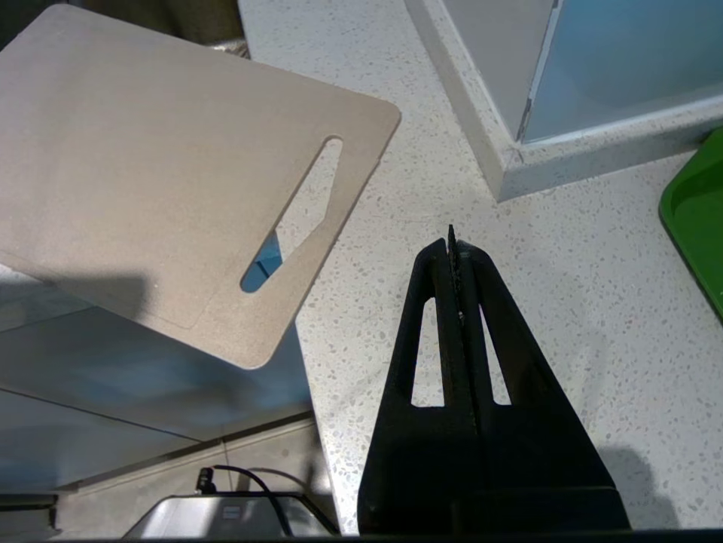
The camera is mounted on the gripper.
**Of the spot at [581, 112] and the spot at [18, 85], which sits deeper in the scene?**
The spot at [18, 85], it's more distant.

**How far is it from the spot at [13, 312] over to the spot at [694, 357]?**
Around 49.7 centimetres, point to point.

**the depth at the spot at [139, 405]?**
Depth: 73.5 centimetres.

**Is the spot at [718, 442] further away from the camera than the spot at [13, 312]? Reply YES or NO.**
NO.

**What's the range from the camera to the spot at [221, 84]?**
About 44.3 centimetres from the camera.

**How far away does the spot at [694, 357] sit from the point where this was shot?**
Approximately 30.8 centimetres.

